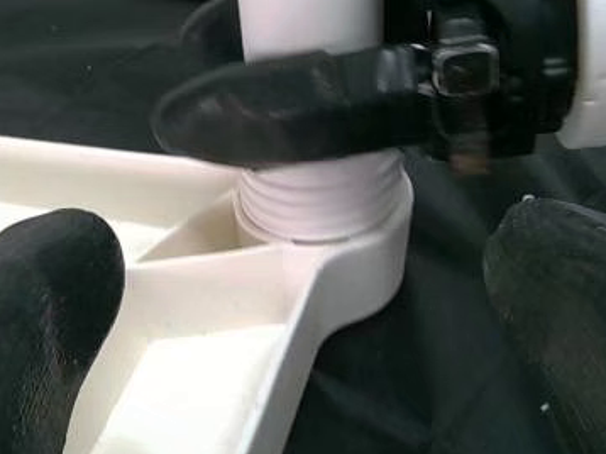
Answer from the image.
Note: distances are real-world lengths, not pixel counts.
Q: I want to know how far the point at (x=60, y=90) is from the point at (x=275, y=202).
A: They're about 0.19 m apart.
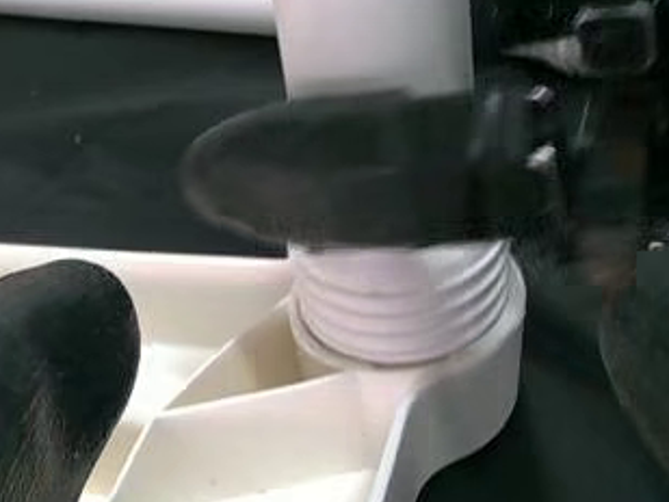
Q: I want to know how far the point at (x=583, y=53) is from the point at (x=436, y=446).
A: They're about 0.09 m apart.
